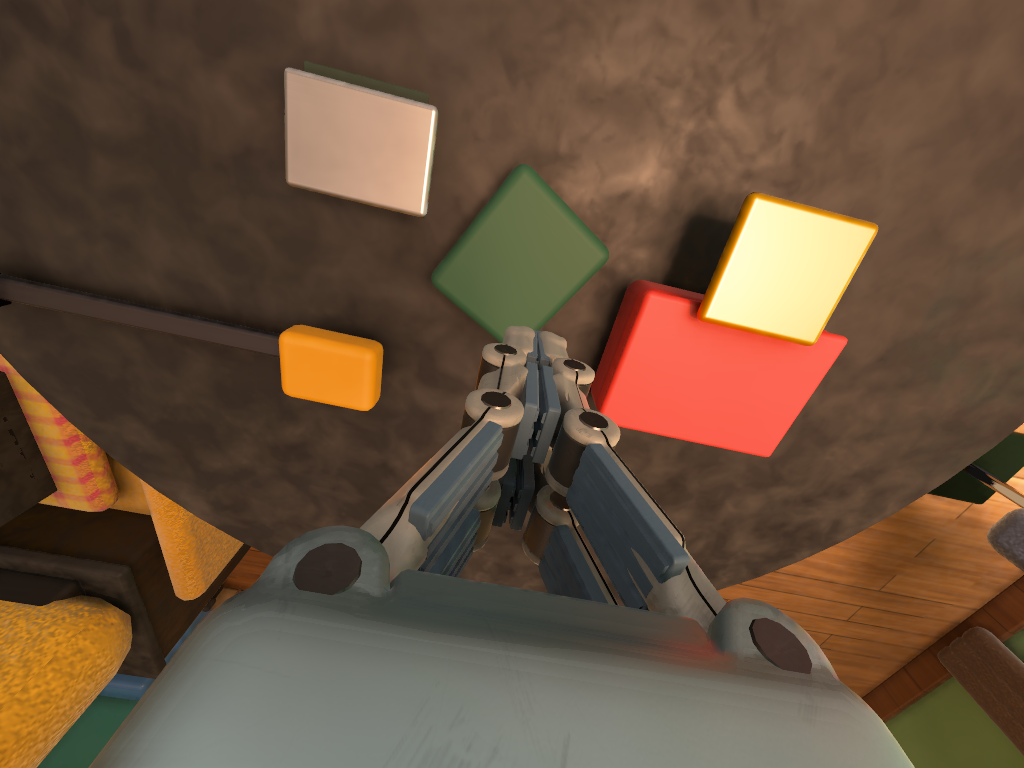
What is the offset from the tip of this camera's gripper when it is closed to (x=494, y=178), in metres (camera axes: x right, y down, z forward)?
(-0.020, -0.184, 0.174)

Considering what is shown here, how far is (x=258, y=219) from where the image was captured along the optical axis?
34.4 cm

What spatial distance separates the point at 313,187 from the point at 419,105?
101 mm

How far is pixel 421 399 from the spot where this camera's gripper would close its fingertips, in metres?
0.297

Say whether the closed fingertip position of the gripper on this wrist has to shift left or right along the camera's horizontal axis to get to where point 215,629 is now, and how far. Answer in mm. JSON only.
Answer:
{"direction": "left", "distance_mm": 35}

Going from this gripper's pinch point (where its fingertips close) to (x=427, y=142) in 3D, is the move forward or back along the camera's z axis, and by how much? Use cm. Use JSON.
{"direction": "forward", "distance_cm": 12.6}

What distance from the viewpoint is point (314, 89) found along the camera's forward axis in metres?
0.263

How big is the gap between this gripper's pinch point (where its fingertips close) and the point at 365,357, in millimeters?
241

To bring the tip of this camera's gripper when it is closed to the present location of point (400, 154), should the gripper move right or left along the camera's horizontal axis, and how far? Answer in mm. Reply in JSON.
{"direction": "left", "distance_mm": 88}

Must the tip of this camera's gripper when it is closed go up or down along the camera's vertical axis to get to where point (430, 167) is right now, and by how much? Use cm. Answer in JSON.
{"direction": "up", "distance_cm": 17.0}

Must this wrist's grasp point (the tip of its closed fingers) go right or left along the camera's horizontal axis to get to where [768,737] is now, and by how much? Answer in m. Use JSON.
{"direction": "right", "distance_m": 0.023}

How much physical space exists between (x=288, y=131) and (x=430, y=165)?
10.4 cm

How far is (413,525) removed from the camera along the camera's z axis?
0.062 meters

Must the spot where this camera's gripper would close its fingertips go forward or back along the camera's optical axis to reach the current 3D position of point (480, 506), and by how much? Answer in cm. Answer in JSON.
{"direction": "back", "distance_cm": 4.8}

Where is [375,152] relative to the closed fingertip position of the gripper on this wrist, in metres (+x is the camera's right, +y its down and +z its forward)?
(-0.106, -0.178, 0.129)

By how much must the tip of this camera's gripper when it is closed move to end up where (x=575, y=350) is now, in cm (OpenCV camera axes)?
(6.2, -4.1, 24.4)

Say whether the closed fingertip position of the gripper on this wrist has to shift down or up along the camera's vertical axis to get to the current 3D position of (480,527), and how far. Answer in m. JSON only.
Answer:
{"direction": "down", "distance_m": 0.034}

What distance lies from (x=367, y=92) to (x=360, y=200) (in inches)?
2.77

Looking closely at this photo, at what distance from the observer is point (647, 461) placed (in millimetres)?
456

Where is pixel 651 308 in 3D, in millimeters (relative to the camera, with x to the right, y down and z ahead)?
(114, -62, 305)
